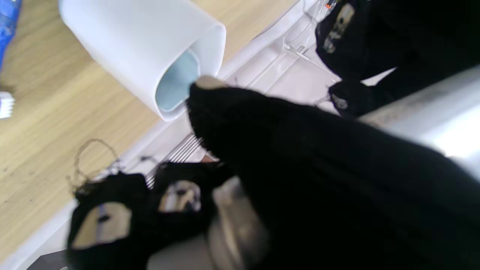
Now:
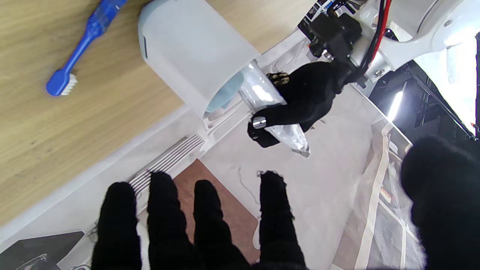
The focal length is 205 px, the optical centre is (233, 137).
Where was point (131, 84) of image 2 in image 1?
[101, 89]
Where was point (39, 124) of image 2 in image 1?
[1, 151]
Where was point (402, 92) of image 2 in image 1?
hidden
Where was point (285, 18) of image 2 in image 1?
out of view
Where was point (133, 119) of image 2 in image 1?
[126, 125]
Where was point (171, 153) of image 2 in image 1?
[178, 154]
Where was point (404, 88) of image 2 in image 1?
hidden
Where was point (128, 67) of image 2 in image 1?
[87, 71]
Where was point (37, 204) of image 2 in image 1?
[51, 219]
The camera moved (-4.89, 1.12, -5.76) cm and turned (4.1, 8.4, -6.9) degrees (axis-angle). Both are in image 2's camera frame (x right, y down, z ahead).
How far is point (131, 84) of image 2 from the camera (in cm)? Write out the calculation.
In image 1: (101, 89)
Lens distortion: small
Without the rotation = (101, 89) rotated by (-4.1, -8.4, 6.9) degrees = (64, 81)
Shift in x = 64 - 131 = -67 px
Pixels from centre = 64 - 233 = -169 px
Depth = (focal length · move right - pixels from centre · move ahead) / shift = (205 · (-4.89) - (-169) · (-5.76)) / (-67) = (-1002.45 - 973.44) / (-67) = -1975.89 / (-67) = 29.5 cm
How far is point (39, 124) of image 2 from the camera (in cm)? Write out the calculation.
In image 1: (1, 151)
Lens distortion: too large to triangulate
Estimated depth ≈ 22.4 cm
